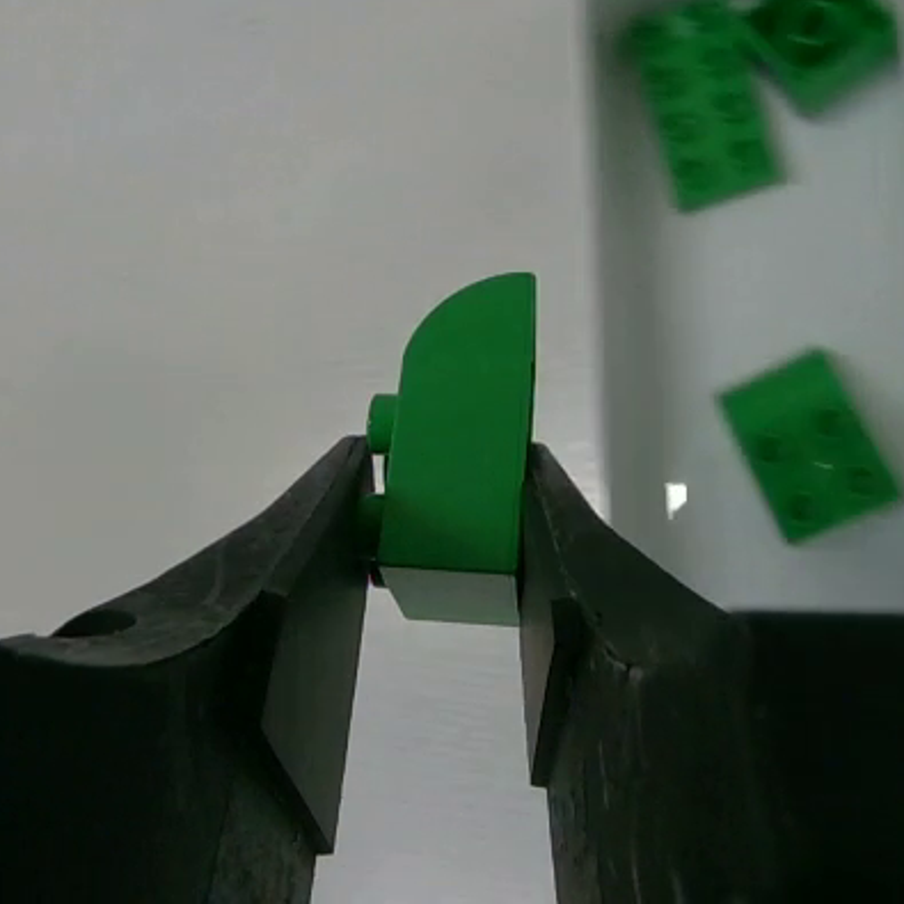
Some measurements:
Q: Is the green two-by-four studded brick located at 690,56 less wide than 60 millimeters? (yes/no)
A: Yes.
Q: Is the green lego located at 815,463 too big across to fit between gripper fingers set to 14 millimeters? (yes/no)
A: Yes.
Q: The green lego located at 815,463 won't move. To reach it, does the green two-by-four studded brick located at 690,56 go up or down in the image?
A: down
Q: Considering only horizontal position, should the green lego located at 815,463 be moved right or left to be centred in the frame?
A: left
